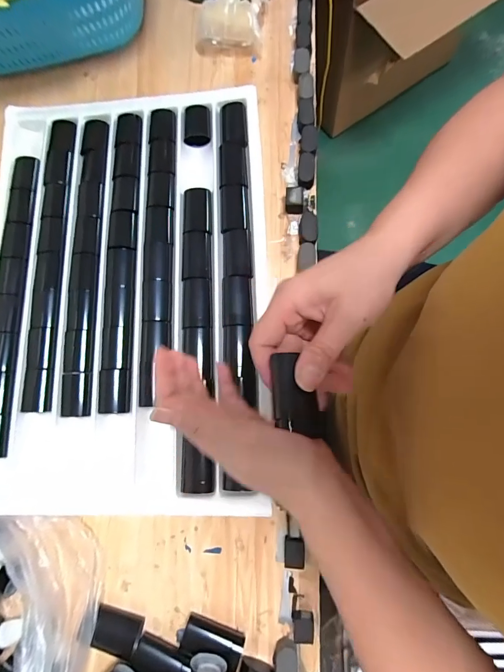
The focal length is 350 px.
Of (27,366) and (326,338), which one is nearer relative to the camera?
(326,338)

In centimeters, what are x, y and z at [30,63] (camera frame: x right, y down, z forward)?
(-31.0, -38.0, 49.9)

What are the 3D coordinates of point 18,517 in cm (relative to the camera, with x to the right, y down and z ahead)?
(-24.1, 18.7, 35.8)

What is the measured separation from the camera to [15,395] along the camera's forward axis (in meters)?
0.391

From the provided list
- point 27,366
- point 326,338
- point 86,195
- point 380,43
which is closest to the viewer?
point 326,338

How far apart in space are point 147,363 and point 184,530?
18.0cm

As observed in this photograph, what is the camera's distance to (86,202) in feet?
1.431

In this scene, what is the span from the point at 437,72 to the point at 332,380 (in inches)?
59.13

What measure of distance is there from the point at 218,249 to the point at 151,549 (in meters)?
0.334

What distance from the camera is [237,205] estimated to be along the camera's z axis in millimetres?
424

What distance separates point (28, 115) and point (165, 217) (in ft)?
0.834

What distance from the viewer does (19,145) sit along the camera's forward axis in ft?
1.535

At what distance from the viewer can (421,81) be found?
1256mm

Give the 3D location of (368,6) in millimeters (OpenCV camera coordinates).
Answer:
(272, -772, 845)

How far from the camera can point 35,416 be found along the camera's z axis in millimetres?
387

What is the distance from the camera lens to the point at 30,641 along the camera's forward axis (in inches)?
12.56

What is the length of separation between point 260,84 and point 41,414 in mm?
496

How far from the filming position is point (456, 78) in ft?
4.106

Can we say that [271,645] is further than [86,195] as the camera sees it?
No

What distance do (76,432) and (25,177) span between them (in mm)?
340

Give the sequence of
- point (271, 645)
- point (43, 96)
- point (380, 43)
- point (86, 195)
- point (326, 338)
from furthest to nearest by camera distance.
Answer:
1. point (380, 43)
2. point (43, 96)
3. point (86, 195)
4. point (271, 645)
5. point (326, 338)

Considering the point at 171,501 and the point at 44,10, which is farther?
the point at 44,10

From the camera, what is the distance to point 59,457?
37.6 centimetres
